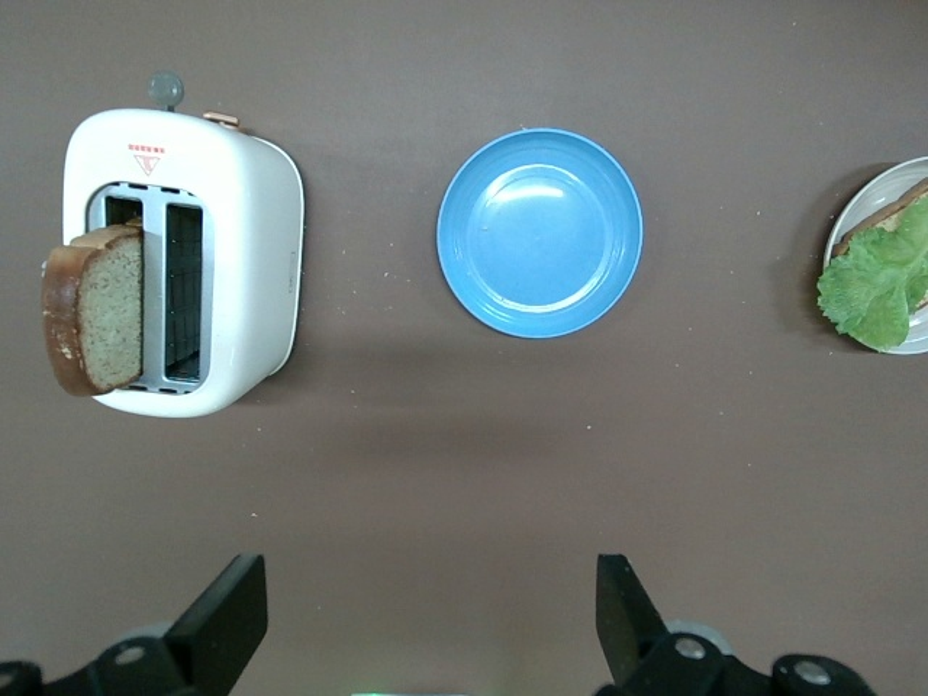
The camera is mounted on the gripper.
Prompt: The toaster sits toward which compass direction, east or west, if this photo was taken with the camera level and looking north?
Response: west

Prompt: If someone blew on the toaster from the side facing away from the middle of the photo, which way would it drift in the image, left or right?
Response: right

